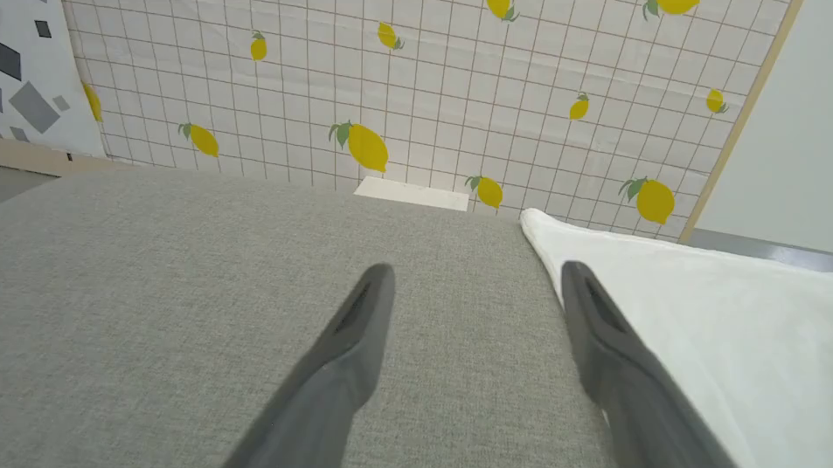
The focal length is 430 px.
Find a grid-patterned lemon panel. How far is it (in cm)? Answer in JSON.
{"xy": [429, 79], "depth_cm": 78.0}
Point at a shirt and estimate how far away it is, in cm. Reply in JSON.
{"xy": [822, 367], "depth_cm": 25.7}
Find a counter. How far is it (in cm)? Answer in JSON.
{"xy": [124, 341], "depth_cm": 20.6}
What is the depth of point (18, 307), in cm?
21.5
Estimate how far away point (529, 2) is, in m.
0.702
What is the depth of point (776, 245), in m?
1.089
